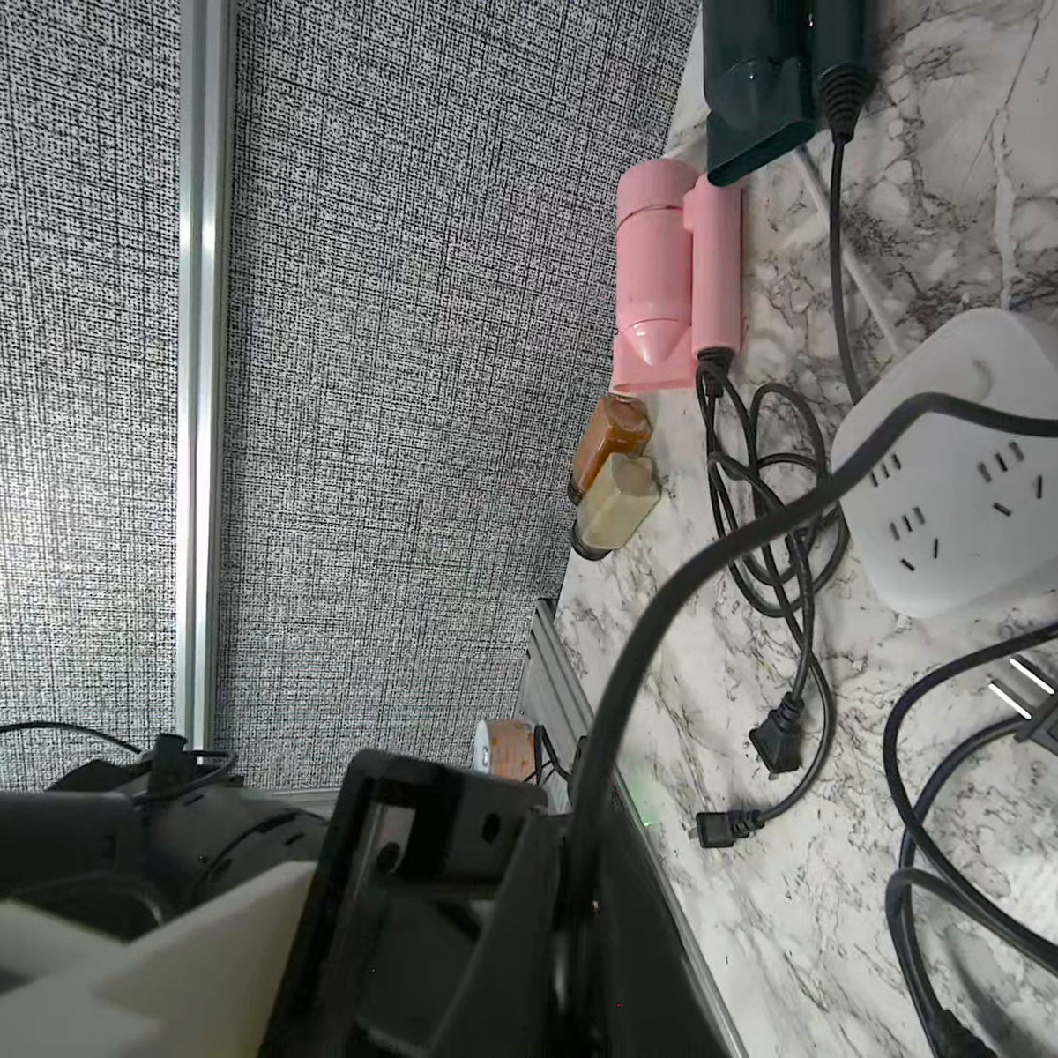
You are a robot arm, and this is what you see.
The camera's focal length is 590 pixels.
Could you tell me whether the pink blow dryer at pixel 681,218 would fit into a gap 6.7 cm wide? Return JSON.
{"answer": false}
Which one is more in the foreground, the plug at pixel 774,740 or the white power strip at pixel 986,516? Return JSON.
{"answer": "white power strip"}
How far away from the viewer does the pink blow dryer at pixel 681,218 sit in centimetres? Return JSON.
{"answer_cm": 44.0}
